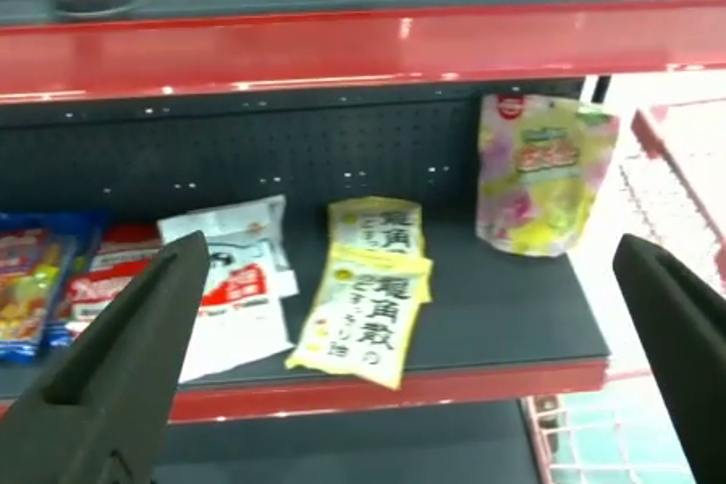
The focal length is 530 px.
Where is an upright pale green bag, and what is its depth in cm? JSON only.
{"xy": [540, 169], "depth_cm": 67.0}
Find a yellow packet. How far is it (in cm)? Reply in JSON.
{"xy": [367, 293], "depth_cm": 66.3}
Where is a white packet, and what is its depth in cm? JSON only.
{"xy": [233, 285], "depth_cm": 65.2}
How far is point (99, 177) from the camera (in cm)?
73.3
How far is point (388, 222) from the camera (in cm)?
74.6
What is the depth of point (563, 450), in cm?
102.0
